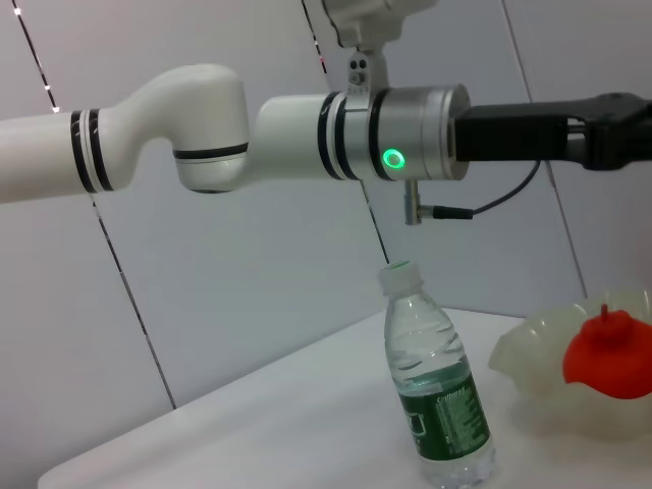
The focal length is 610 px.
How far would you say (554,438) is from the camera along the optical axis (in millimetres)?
507

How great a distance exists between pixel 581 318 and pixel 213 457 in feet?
1.371

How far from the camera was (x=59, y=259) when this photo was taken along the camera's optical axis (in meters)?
0.852

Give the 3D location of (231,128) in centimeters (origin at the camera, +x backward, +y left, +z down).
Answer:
(-46.0, 7.5, -8.7)

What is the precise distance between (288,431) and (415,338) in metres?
0.290

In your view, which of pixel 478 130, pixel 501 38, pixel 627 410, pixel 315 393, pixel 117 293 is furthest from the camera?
pixel 117 293

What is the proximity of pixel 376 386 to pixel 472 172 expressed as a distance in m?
0.290

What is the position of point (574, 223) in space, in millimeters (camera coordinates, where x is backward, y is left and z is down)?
(-668, -259, -24)

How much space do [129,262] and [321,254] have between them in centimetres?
29.5

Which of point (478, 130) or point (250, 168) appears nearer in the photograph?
point (478, 130)

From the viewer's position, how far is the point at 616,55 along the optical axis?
551 millimetres

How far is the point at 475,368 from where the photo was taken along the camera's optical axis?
2.286 ft

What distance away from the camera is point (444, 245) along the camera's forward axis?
0.887 metres

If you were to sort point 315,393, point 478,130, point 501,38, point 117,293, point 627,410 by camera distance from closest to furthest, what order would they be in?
point 478,130, point 627,410, point 501,38, point 315,393, point 117,293

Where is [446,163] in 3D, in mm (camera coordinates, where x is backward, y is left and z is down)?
(-403, -74, -54)

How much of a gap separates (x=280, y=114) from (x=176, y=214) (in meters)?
0.509

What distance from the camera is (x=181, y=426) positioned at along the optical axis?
822 millimetres

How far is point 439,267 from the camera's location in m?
0.921

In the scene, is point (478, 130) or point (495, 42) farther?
point (495, 42)

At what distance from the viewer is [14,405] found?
83.1cm

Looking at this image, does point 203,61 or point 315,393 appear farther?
point 203,61

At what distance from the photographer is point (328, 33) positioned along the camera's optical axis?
3.133 feet

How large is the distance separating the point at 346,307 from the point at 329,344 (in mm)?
88
